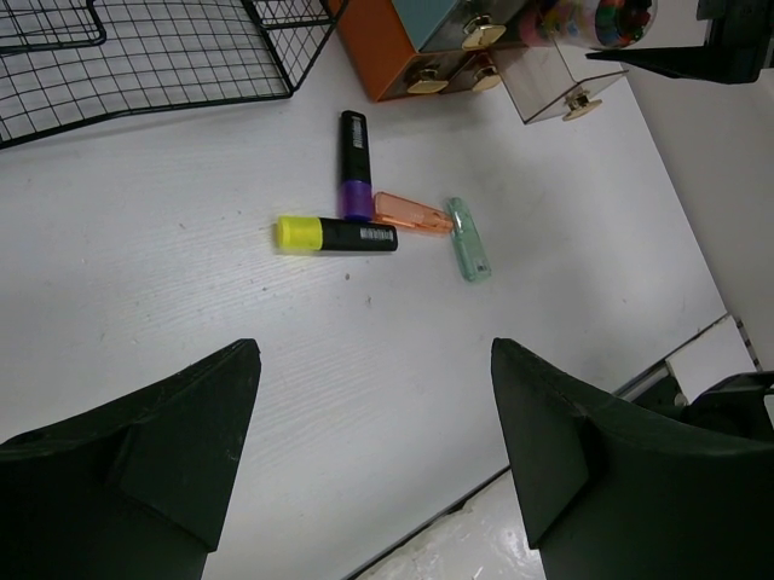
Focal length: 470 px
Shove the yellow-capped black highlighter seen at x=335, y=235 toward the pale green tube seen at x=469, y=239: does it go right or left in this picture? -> right
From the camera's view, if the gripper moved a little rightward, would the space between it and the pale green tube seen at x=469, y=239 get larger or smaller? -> smaller
